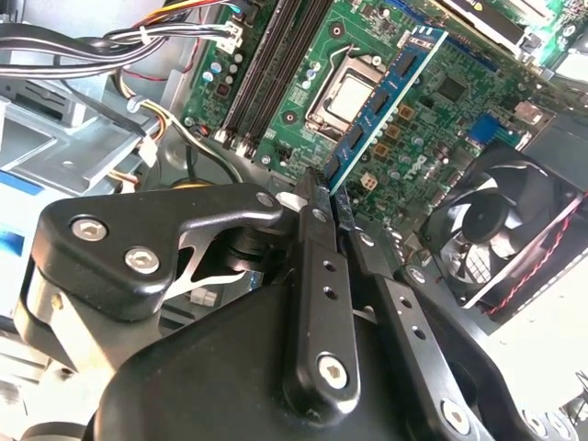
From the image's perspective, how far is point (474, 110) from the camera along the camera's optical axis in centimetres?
30.2

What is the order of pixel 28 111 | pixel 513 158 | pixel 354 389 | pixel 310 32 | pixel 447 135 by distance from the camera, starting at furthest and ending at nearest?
pixel 447 135, pixel 310 32, pixel 513 158, pixel 28 111, pixel 354 389

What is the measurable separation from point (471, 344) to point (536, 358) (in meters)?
0.172

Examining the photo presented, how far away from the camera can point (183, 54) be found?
292 mm

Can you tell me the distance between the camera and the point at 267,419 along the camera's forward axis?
6.0 centimetres

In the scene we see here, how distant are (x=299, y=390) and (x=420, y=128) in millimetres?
290

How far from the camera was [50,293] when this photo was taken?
7.5 cm

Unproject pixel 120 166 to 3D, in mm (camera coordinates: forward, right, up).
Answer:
(277, -131, 39)

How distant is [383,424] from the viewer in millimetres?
68

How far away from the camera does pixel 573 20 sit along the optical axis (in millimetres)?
268

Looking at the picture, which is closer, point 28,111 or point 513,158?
point 28,111

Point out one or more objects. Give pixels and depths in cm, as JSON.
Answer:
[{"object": "fan", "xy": [495, 230], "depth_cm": 22.9}, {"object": "processor socket", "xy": [350, 96], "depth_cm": 29.1}]

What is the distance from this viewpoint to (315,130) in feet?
1.011

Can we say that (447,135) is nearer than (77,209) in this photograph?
No

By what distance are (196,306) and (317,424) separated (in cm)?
25.7

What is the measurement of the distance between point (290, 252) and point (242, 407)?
0.181 ft

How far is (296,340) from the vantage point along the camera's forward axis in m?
0.070

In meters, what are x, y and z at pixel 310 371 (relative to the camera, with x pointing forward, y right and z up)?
(0.064, 0.003, -0.027)
